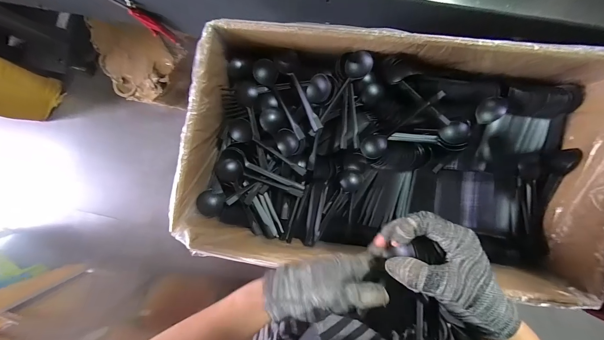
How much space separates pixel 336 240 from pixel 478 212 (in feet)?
0.788

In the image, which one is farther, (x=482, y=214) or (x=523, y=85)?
(x=482, y=214)

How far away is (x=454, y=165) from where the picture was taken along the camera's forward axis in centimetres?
41.7

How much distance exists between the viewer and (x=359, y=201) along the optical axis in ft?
1.362

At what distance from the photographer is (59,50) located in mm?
1193

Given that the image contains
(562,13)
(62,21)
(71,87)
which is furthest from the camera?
(71,87)

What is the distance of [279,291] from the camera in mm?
251

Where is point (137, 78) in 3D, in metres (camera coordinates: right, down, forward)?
(-0.671, -0.375, 1.039)

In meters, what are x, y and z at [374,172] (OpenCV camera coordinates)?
(0.118, 0.004, 0.409)

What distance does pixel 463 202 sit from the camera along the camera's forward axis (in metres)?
0.421

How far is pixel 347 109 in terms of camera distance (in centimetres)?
37.9

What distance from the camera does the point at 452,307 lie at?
227 mm

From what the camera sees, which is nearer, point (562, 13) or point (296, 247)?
point (296, 247)

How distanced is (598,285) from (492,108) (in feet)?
0.852

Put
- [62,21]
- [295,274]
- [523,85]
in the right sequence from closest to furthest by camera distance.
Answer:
[295,274], [523,85], [62,21]

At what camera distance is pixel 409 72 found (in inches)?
14.61

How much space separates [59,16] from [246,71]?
4.316ft

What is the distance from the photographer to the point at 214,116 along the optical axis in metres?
0.403

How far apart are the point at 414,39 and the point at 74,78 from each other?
1.624 m

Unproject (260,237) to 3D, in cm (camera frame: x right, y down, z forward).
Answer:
(-7.0, 11.3, 42.4)

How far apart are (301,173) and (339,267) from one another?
6.21 inches

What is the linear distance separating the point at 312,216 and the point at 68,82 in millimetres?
1554
